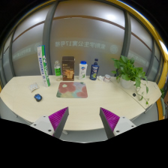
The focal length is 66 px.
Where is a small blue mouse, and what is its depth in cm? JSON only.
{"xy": [38, 97], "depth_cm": 41.6}
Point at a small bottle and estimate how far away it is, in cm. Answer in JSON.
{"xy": [57, 70], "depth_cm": 58.2}
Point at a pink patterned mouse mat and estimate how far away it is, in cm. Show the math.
Pixel: (72, 90)
Edges: (58, 90), (86, 90)
Apparent size = 86 - 58 = 28 px
Actual size: about 25.6 cm
Depth = focal length * actual size / apparent size = 66 * 25.6 / 28 = 60.3 cm
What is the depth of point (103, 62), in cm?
80.8
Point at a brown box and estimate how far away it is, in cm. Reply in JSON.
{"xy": [68, 68], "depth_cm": 58.9}
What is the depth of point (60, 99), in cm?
47.6
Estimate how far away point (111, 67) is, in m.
0.858
